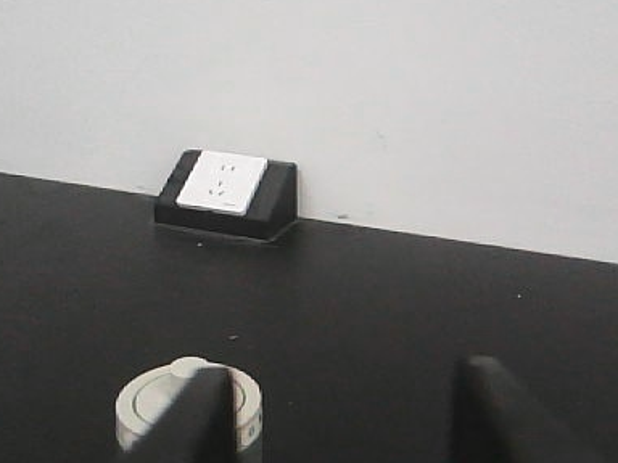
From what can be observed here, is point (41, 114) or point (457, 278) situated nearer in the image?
point (457, 278)

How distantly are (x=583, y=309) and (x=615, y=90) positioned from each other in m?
0.231

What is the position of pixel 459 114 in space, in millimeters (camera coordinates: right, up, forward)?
(167, 129, 872)

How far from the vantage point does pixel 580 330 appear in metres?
0.718

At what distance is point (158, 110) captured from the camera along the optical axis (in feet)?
3.289

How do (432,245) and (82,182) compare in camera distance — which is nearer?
(432,245)

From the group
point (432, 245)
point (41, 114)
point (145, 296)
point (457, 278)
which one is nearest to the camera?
point (145, 296)

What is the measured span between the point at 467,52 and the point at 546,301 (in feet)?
0.913

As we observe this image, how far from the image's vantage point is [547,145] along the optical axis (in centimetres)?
85.1

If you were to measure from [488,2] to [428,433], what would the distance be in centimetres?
46.8

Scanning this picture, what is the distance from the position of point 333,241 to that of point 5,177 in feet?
1.598

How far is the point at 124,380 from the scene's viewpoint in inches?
24.64

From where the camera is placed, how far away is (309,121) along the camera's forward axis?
36.88 inches

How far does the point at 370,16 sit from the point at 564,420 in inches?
19.07

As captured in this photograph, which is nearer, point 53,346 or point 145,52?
point 53,346

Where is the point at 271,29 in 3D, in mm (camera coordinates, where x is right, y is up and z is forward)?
(-43, 233, 912)

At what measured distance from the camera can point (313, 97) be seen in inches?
36.40

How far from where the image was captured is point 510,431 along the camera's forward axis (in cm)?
9.3

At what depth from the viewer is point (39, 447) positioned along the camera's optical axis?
0.544 meters

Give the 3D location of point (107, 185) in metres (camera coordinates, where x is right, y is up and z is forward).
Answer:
(-0.269, 0.062, 1.072)

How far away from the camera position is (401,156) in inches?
35.93

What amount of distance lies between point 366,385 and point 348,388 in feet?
0.050

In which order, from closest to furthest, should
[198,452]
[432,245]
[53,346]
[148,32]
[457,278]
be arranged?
[198,452] < [53,346] < [457,278] < [432,245] < [148,32]
